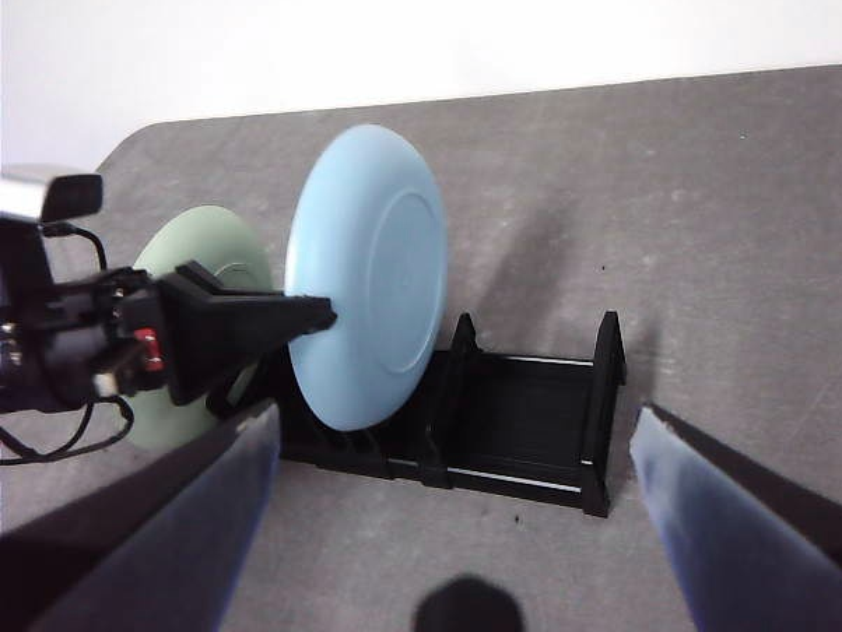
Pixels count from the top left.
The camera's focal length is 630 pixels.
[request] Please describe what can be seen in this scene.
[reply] A light blue plate and a pale green plate stand upright in a black rack on a grey surface. A black robot gripper reaches in from the left, with its tip at the edge of the blue plate. Blurry parts, probably of the gripper carrying the camera, show along the bottom and lower sides of the photo.
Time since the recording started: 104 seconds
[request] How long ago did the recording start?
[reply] 104 seconds ago
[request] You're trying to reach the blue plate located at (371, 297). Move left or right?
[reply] Left, that's it.
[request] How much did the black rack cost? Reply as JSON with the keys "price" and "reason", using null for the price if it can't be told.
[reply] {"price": null, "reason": "The photo does not show what the rack cost."}
